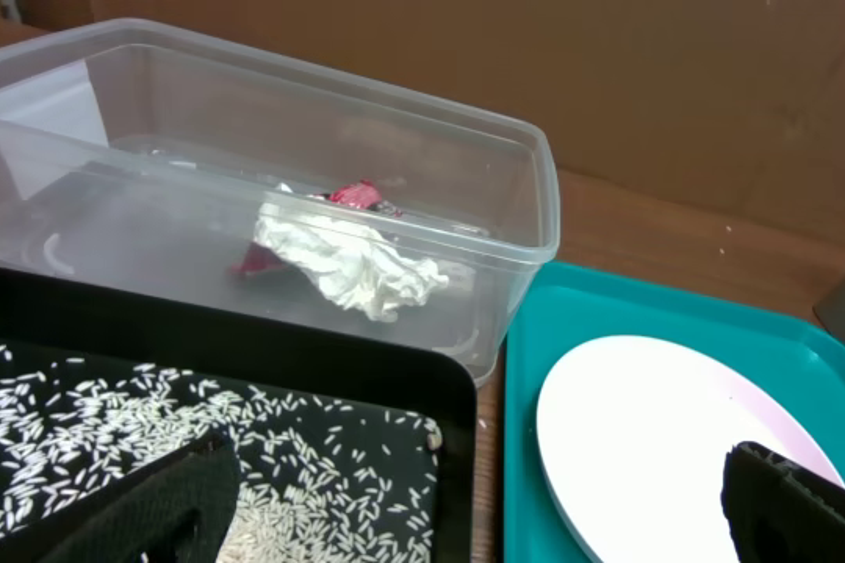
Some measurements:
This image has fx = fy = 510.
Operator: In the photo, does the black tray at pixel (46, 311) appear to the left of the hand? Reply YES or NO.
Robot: YES
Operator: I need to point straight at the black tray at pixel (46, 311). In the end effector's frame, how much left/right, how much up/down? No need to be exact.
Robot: 21 centimeters to the left; 5 centimeters down
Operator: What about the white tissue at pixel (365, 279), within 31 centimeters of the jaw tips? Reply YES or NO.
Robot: YES
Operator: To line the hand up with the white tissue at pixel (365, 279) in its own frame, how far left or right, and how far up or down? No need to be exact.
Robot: 6 centimeters to the left; 5 centimeters down
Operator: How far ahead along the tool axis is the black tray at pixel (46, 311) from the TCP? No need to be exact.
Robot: 14 centimeters
